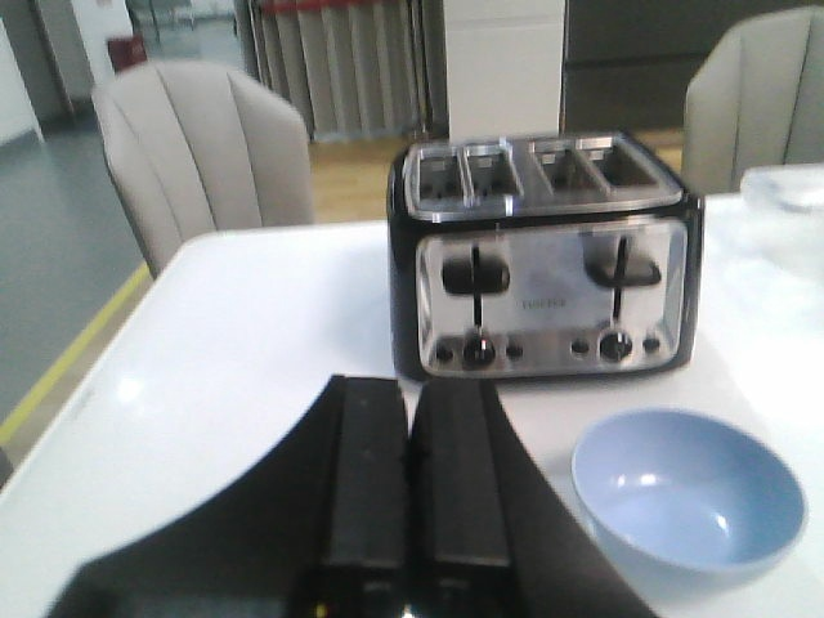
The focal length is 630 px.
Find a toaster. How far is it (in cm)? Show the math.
Position in the image: (545, 251)
Endpoints: (390, 261), (700, 250)
Span in pixels = √((700 - 390)² + (261 - 250)²) = 310 px
True span ≈ 24.5 cm
Distance from the camera = focal length × true span / span in pixels = 630 × 24.5 / 310 = 49.8 cm
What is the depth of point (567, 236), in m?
0.49
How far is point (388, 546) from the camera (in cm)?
7.4
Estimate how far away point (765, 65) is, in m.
1.59
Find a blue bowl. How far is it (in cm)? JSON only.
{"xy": [683, 488], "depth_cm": 44.7}
